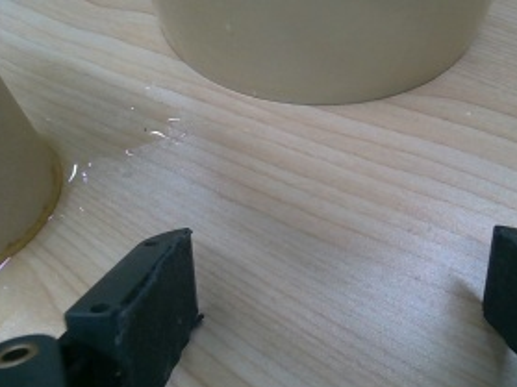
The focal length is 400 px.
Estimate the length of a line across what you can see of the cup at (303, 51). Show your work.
Actual size ≈ 10.3 cm
Edge pixels: (176, 51), (462, 51)
Size in pixels = 462 - 176 = 286 px
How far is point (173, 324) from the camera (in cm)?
7.8
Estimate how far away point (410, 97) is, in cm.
14.2
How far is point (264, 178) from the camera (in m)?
0.124
